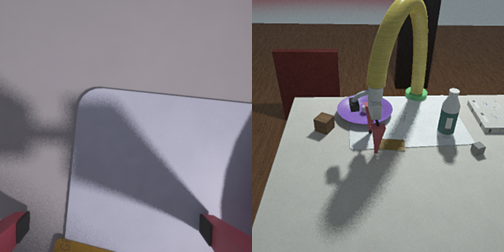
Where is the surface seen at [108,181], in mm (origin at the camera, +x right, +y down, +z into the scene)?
(-10, 31, 136)

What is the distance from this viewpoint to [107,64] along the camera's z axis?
0.449ft

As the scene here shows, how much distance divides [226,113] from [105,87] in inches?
2.71

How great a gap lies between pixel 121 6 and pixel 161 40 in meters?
0.03

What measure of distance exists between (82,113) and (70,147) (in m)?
0.02

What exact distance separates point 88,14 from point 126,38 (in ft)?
0.08

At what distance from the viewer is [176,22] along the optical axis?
138mm

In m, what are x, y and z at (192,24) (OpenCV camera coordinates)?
(0.037, -0.057, 0.138)

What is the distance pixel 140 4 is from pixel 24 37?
0.07 metres

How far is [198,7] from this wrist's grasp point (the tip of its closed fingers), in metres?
0.13

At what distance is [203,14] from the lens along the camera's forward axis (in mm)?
138

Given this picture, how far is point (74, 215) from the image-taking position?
136mm

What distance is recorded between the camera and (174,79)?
5.45 inches

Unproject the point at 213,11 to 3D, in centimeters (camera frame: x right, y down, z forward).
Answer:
(4.9, -6.4, 13.8)

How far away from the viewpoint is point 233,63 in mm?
139

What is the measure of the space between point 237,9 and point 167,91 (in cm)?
6.0

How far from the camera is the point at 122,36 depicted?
137mm

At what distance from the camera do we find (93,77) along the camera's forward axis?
0.14 m

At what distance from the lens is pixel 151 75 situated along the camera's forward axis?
138 millimetres
